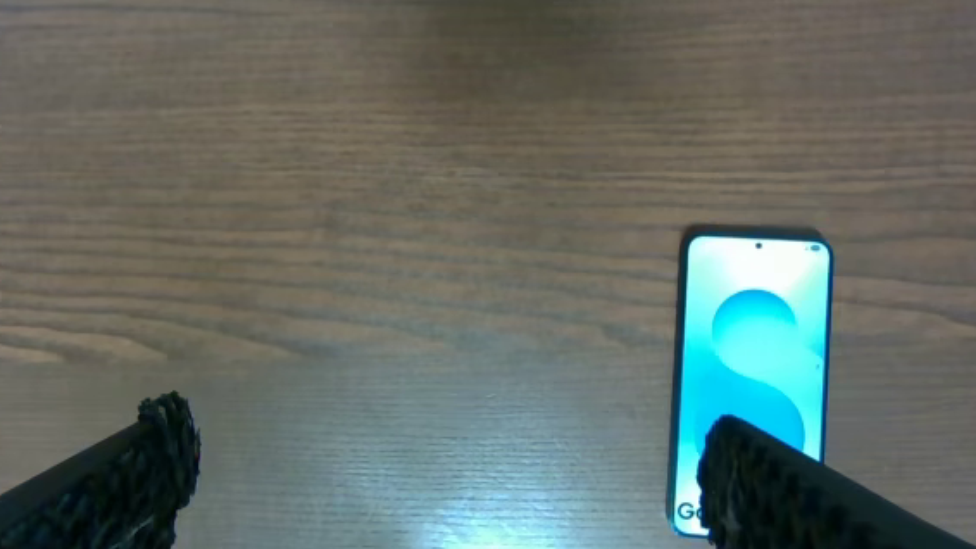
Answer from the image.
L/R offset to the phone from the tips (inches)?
6.2 inches right
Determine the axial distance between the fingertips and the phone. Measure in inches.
6.4 inches
